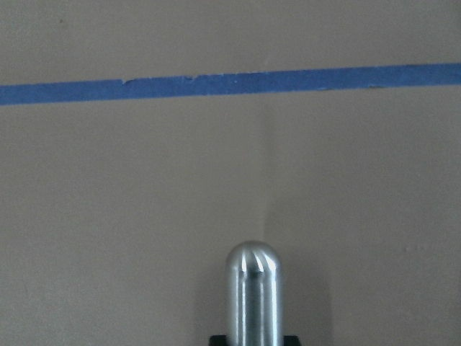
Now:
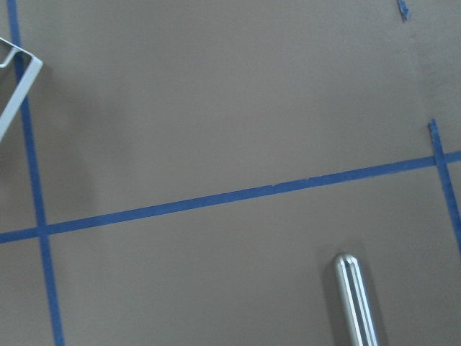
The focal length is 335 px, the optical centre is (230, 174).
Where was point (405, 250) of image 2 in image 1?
[361, 245]
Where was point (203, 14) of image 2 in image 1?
out of view
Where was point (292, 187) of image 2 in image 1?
[162, 89]
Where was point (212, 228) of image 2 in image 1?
[1, 150]
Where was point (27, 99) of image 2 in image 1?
out of view
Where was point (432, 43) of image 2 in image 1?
out of view
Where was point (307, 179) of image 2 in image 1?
[193, 78]
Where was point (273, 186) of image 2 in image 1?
[124, 82]
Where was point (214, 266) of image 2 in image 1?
[1, 219]
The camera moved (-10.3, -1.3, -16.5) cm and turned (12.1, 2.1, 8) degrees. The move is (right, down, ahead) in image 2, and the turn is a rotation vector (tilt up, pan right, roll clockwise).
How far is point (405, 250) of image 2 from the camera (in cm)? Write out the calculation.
In image 1: (361, 245)
Lens distortion: small
Without the rotation = (361, 245) rotated by (-12.1, -2.1, -8) degrees = (369, 302)
Parallax in y = 302 − 250 = 52 px
Pixels from centre = 302 − 174 = 128 px
Depth = (focal length × move down − pixels from centre × move ahead) ÷ parallax = (335 × (-1.3) − 128 × (-16.5)) ÷ 52 = (-435.5 − (-2112)) ÷ 52 = 1676.5 ÷ 52 = 32.2 cm
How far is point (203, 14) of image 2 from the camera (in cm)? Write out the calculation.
In image 1: out of view, so can't triangulate
Depth ≈ 34.7 cm
